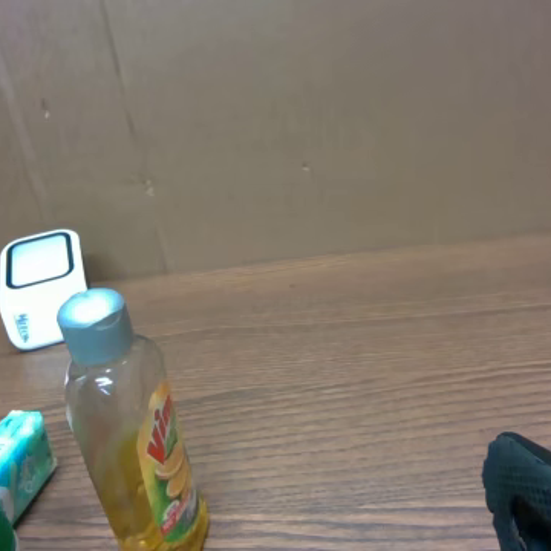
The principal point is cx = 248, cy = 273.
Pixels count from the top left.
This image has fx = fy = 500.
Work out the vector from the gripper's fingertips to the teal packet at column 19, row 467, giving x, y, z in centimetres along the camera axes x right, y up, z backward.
(-14.9, -9.1, -22.5)
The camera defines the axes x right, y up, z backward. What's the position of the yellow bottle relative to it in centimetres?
(-5.9, -6.6, -23.0)
